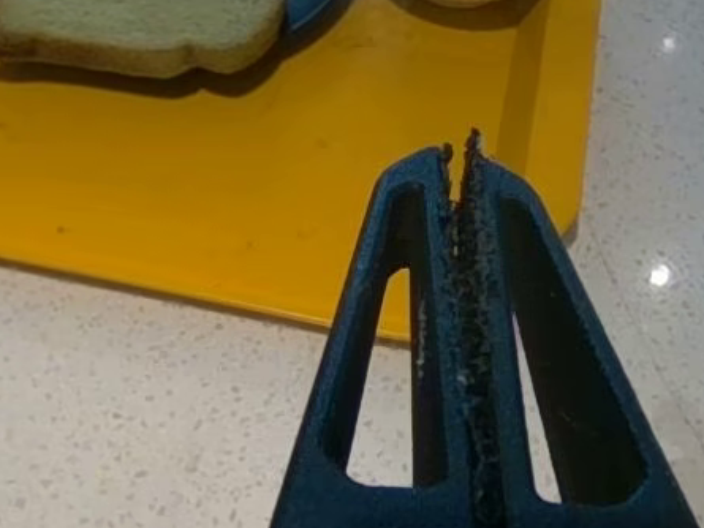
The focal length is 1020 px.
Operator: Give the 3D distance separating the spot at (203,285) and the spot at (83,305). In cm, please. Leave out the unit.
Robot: 5.2
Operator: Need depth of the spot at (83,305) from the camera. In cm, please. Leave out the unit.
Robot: 42.2
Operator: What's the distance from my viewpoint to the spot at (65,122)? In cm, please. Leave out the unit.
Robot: 47.6
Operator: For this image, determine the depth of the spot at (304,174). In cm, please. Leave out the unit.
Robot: 46.2
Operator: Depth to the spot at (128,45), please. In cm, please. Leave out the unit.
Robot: 46.0
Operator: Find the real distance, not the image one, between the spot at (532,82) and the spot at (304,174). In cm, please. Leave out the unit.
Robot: 11.4
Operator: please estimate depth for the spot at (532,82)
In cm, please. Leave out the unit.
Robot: 46.6
